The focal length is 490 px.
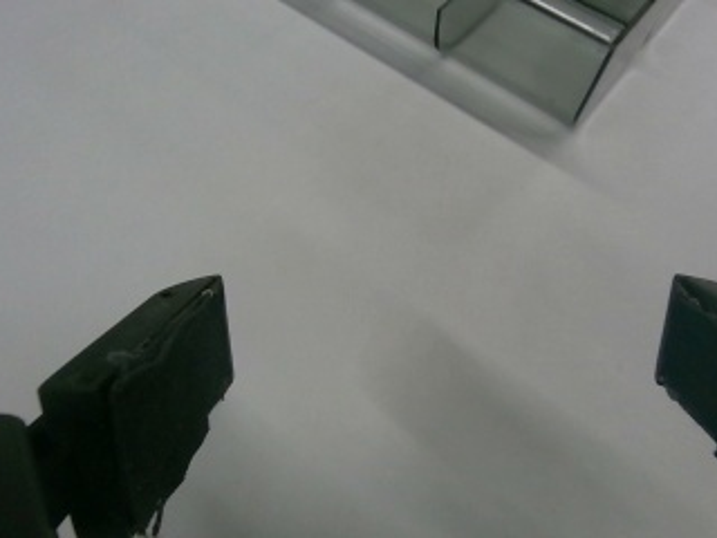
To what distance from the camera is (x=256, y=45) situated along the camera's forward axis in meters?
0.20

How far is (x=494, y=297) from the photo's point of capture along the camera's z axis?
15.3 cm

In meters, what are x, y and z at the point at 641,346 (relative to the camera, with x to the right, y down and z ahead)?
(0.088, 0.024, 0.144)

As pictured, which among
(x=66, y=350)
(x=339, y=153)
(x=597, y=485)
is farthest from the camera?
(x=339, y=153)

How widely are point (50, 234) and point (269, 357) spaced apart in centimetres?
8.8

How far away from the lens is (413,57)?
197 millimetres

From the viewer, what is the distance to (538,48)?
0.637ft

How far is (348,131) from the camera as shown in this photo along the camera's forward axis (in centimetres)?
18.3

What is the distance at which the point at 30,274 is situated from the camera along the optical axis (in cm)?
16.5

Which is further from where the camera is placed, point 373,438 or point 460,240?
point 460,240

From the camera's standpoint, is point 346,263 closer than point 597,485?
No

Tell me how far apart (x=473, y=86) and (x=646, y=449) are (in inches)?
5.57

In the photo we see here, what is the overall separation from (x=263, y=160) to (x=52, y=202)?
0.07 metres

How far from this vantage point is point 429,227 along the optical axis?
164 millimetres

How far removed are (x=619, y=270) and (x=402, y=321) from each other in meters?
0.07

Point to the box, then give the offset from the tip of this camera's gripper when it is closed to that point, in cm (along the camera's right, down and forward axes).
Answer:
(538, 57), offset (5.5, -9.3, 8.1)

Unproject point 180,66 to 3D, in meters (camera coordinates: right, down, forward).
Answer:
(-0.071, -0.081, 0.201)

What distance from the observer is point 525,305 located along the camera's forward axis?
0.15 metres
